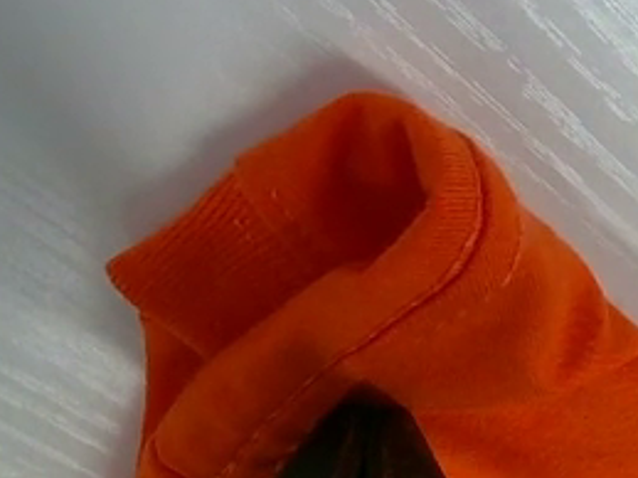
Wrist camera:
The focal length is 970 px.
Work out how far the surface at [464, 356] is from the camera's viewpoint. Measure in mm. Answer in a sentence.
Relative to the camera, the surface at [464, 356] sits at a depth of 130 millimeters.
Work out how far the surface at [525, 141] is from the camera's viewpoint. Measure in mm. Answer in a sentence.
Relative to the camera, the surface at [525, 141] sits at a depth of 129 millimeters.
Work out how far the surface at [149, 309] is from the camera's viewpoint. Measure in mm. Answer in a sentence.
Relative to the camera, the surface at [149, 309] sits at a depth of 131 millimeters.
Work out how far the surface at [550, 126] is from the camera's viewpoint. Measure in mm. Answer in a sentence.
Relative to the camera, the surface at [550, 126] sits at a depth of 129 millimeters.
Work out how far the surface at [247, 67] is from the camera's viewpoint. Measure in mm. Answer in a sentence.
Relative to the camera, the surface at [247, 67] sits at a depth of 122 millimeters.
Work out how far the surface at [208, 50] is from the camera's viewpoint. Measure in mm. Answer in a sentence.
Relative to the camera, the surface at [208, 50] sits at a depth of 120 millimeters.
